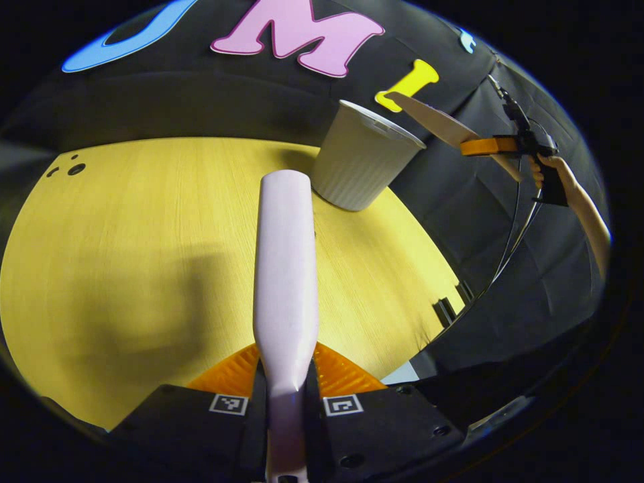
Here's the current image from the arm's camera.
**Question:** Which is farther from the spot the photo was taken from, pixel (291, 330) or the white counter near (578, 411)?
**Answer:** not in view

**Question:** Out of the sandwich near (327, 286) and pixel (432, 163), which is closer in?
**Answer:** can't see any sandwich

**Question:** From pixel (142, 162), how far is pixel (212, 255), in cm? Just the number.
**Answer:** 33.6

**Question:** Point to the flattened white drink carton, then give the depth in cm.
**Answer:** no flattened white drink carton visible

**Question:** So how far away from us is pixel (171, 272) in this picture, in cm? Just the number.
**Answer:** 23.8

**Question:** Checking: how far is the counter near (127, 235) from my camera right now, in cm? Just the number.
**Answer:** 22.9

